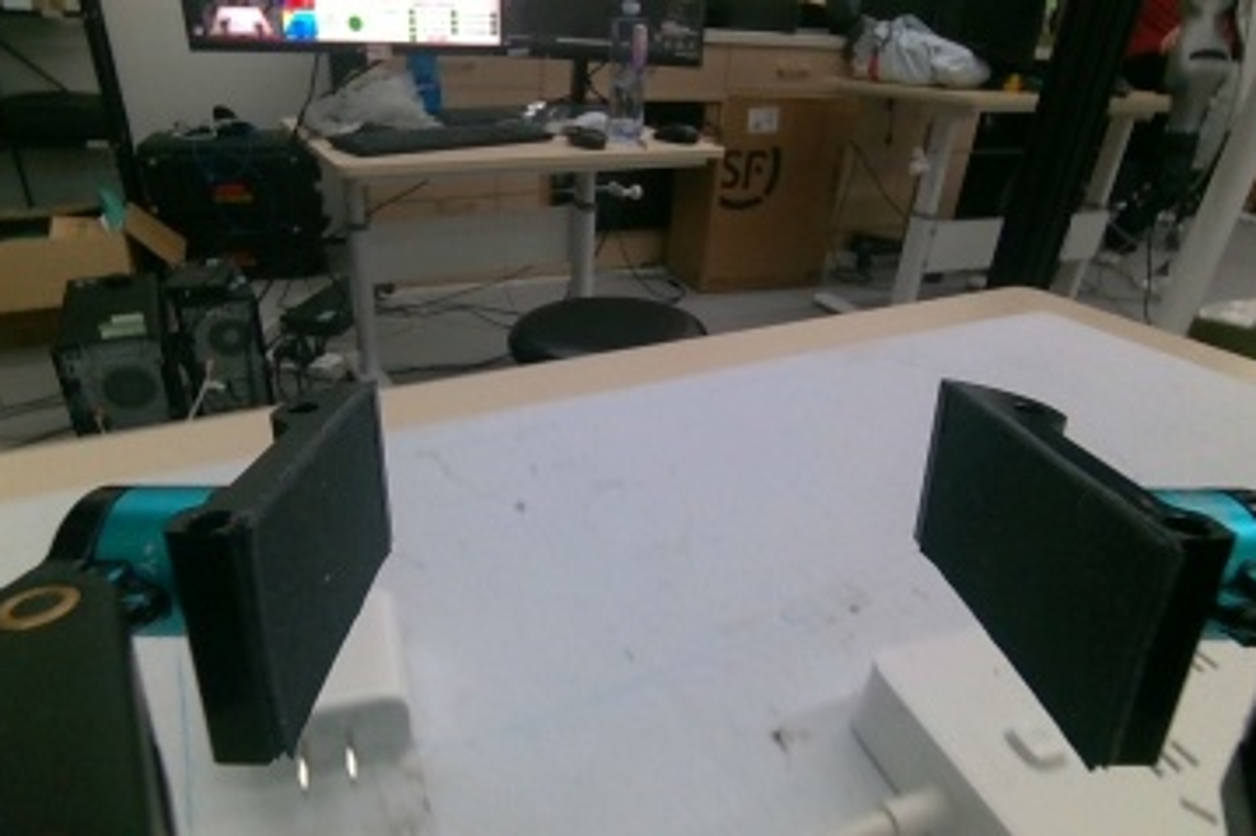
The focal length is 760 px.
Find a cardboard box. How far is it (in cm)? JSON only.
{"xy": [753, 201], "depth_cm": 264.5}
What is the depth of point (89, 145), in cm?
241.1
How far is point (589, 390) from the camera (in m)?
0.470
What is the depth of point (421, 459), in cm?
38.3
